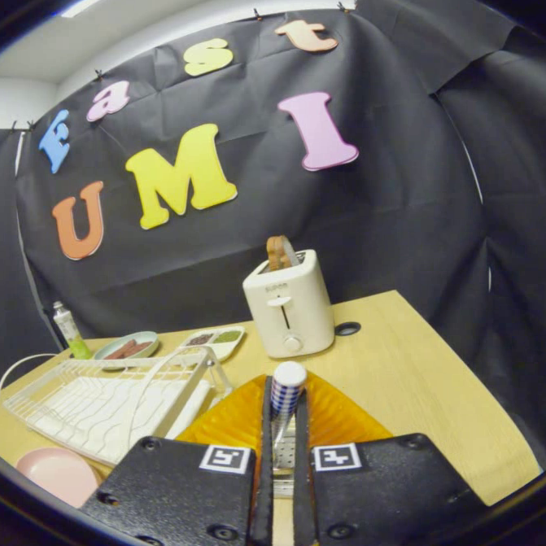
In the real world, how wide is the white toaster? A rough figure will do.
126mm.
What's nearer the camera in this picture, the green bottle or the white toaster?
The white toaster.
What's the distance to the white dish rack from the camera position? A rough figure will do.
312mm.
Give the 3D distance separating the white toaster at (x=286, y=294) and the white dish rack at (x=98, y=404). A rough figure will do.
413mm.
